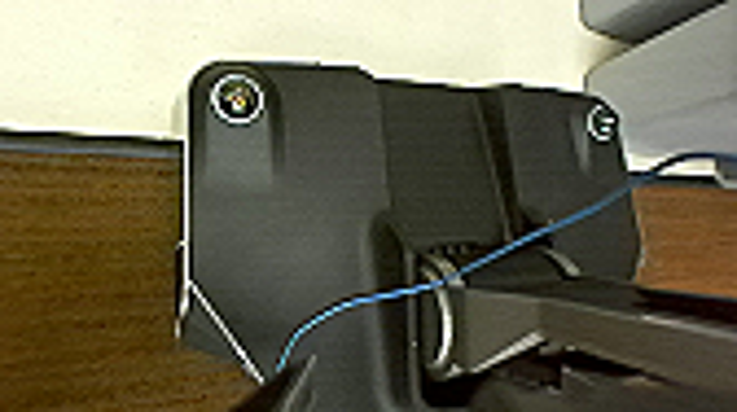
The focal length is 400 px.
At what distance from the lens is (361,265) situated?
43.9cm

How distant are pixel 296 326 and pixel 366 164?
7.82 inches

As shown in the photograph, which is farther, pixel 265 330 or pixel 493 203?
pixel 493 203

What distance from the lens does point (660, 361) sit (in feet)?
0.767

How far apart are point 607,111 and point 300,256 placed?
20.33 inches

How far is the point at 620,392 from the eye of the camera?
23.1 cm

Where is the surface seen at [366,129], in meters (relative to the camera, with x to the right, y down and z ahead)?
(-0.002, -0.093, 0.484)

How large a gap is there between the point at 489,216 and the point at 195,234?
377mm

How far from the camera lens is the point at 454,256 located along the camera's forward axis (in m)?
0.444

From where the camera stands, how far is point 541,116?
0.585 metres

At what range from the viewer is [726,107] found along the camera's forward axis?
65.8 cm

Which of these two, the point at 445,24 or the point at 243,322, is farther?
the point at 445,24

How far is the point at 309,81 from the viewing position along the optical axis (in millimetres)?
470

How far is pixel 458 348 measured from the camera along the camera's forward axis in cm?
37.4

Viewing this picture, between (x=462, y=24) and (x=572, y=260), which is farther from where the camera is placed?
(x=462, y=24)

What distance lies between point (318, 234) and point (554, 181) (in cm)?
35.6

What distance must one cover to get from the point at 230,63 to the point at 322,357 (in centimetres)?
32.8

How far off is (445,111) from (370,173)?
182mm

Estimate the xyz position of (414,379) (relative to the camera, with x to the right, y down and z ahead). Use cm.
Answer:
(4.7, 17.5, 40.1)

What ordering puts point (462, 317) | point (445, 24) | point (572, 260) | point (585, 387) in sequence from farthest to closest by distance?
point (445, 24) > point (572, 260) > point (462, 317) > point (585, 387)

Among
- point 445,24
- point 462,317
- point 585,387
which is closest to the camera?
point 585,387

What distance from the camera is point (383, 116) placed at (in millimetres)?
537

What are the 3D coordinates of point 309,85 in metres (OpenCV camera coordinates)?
(-0.070, -0.143, 0.469)
